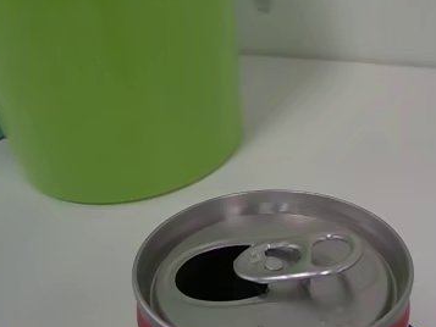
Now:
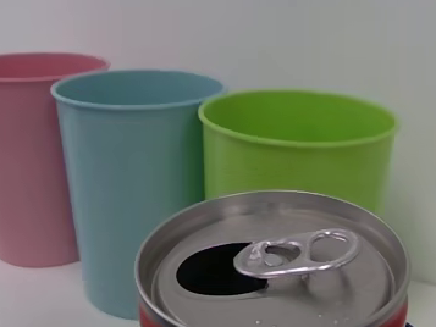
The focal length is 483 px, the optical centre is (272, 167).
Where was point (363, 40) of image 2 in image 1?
out of view
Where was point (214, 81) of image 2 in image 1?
out of view
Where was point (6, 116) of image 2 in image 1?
out of view
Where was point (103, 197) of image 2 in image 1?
out of view
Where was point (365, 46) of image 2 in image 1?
out of view
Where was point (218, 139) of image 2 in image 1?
out of view
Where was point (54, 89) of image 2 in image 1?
out of view
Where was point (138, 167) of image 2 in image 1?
out of view
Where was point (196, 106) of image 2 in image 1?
out of view
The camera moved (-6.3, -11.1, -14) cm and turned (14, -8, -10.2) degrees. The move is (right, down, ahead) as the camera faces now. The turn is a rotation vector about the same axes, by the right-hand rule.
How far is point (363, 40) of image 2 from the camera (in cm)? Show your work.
Match in image 1: out of view, so can't triangulate
Estimated depth ≈ 50.9 cm
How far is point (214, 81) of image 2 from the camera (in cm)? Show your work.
Match in image 1: out of view, so can't triangulate
Estimated depth ≈ 50.8 cm
